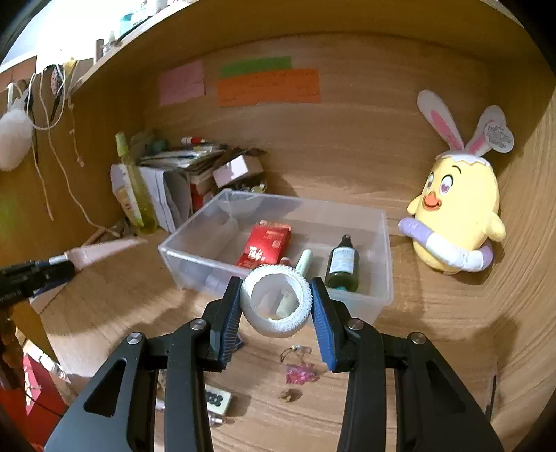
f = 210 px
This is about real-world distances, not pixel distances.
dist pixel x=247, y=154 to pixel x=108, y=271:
346 mm
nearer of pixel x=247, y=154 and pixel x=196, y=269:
pixel x=196, y=269
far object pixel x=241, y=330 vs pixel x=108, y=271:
pixel x=108, y=271
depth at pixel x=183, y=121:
426 mm
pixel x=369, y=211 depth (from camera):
281 mm
